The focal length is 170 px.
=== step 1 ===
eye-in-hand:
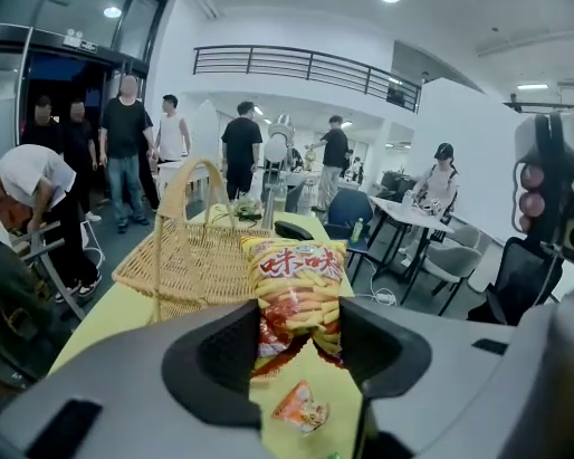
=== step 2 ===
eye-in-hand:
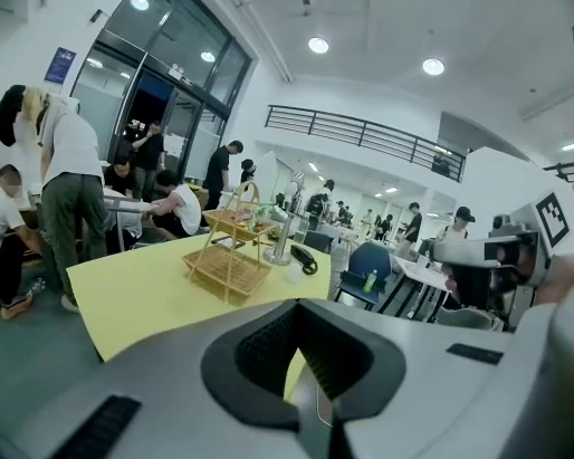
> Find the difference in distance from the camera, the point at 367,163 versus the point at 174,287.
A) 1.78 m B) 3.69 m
B)
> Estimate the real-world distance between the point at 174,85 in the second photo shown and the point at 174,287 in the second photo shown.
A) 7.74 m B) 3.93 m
B)
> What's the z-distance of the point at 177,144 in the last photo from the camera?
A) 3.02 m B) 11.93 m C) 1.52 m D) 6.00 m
A)
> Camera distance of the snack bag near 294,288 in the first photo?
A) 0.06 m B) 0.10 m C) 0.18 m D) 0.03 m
B)
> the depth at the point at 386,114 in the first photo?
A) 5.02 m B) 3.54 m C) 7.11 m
B)
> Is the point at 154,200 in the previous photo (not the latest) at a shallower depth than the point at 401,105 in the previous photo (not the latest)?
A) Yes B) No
A)
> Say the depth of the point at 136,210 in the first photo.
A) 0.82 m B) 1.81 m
B)
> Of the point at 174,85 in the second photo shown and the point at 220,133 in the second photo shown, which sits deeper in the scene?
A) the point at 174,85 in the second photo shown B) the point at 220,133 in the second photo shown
B)
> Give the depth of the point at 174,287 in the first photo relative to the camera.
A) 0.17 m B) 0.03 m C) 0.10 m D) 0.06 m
A)
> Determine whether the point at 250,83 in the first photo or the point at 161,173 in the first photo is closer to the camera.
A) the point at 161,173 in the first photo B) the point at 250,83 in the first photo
A)
